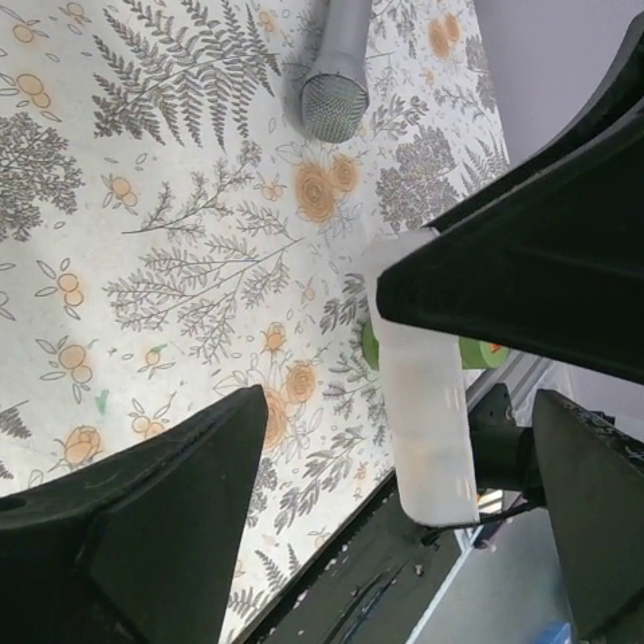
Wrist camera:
The grey microphone won't move. To reach it, does the bottle go up or down in the image?
Answer: up
Toward the grey microphone: does the bottle go closer to the camera or farther from the camera?
Answer: farther
Looking at the image, is the grey microphone to the left or to the right of the gripper's fingertips?
Answer: left
